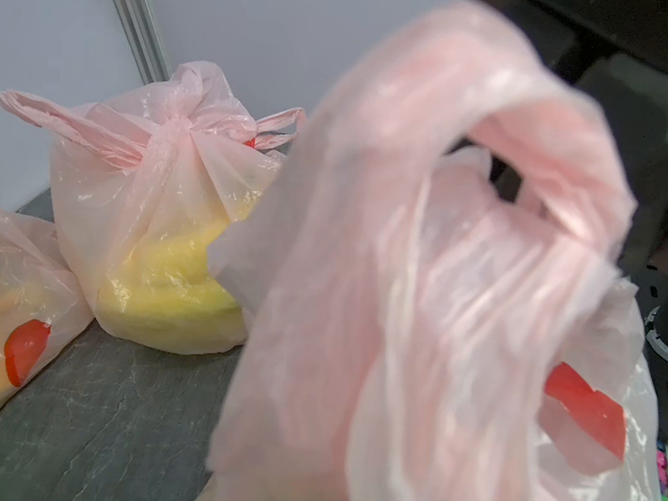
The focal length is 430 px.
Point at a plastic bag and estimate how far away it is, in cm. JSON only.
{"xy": [162, 168], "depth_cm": 33.9}
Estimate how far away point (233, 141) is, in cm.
38.3
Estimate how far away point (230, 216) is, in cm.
34.3
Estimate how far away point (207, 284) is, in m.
0.34
